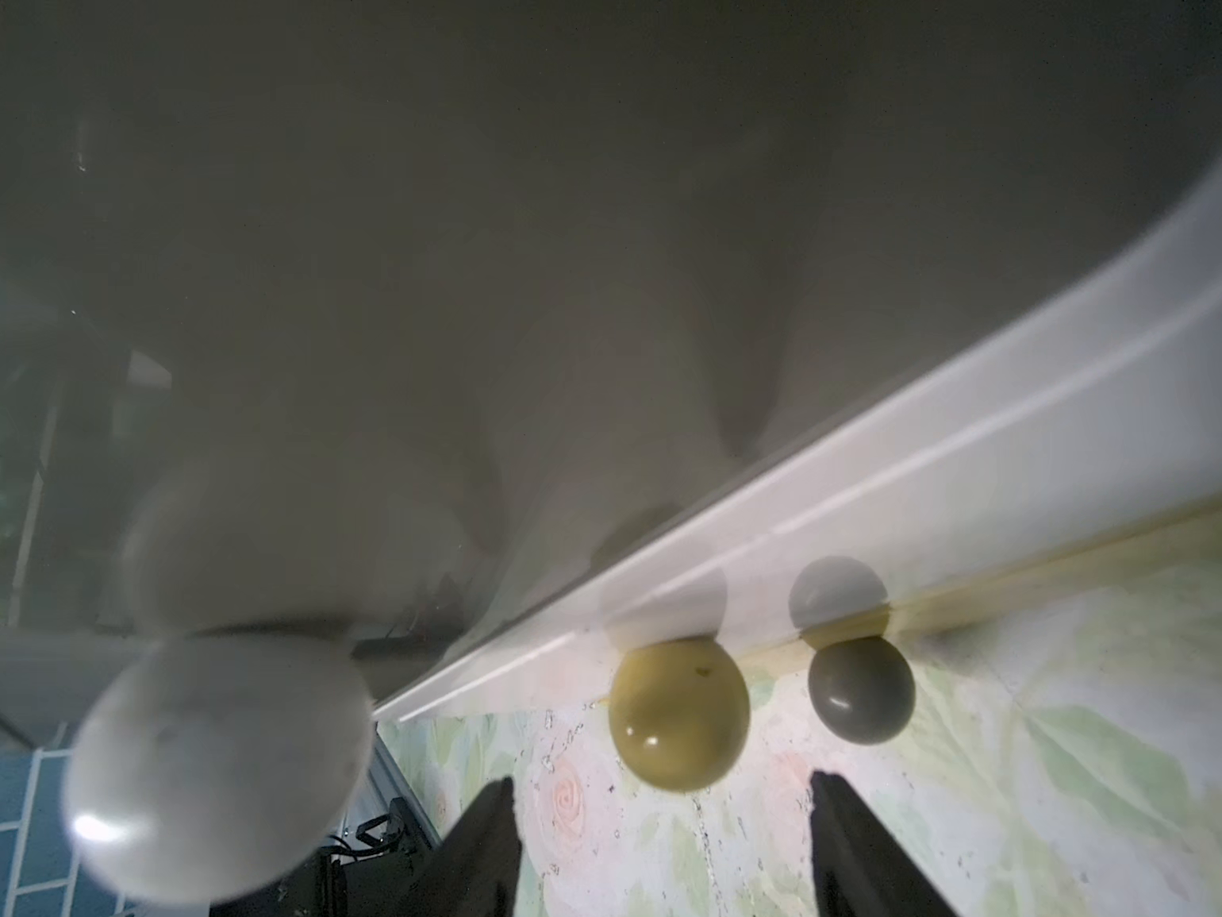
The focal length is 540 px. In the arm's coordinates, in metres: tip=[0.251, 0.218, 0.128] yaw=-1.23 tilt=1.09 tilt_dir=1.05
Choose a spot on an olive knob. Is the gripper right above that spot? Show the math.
Olive knob: at (677, 713)
Where the gripper would land: (720, 786)
Offset right in the picture ≈ -0.003 m
Offset up in the picture ≈ 0.013 m
Picture right, in the arm's axes = (cos(yaw), sin(yaw)) = (cos(-1.23), sin(-1.23)) = (0.334, -0.942)
Picture up, in the arm's axes = (-sin(yaw), cos(yaw)) = (0.942, 0.334)
Move = offset right × picture right + offset up × picture up = -0.003 × (0.334, -0.942) + 0.013 × (0.942, 0.334) = (0.011, 0.007) m
Target = tip + move = (0.251, 0.218) + (0.011, 0.007) = (0.262, 0.225) m
Length of the move = √(0.011² + 0.007²) = 0.013 m
Lined up (within 0.02 m)? 0.013 < 0.02, so yes
